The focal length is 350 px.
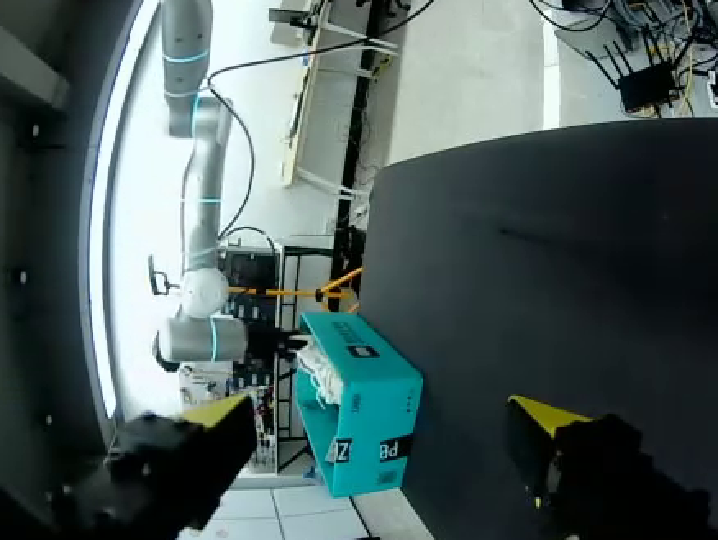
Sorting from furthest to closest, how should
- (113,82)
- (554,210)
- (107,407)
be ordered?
(107,407)
(113,82)
(554,210)

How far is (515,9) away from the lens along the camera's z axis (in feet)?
4.17

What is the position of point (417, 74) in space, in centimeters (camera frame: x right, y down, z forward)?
(42.1, -147.4, 228.1)

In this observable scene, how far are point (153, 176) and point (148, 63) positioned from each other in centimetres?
117.7

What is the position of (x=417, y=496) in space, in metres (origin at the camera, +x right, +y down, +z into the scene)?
(0.112, 0.452, 0.577)

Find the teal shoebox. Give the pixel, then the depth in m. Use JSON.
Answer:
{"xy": [371, 424], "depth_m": 0.580}

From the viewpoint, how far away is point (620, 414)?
24.5cm

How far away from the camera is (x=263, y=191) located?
3.12m

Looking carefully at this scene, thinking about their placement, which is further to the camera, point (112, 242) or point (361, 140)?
point (361, 140)

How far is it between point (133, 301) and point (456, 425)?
3.31 m

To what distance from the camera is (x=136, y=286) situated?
2.82 metres

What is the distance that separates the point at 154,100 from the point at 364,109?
2125mm

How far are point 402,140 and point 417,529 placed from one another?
2821mm

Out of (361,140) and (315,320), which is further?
(361,140)

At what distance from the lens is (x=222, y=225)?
9.940 ft

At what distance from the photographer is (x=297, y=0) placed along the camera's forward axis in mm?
2707

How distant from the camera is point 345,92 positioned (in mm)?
3246

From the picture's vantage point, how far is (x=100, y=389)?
102.21 inches
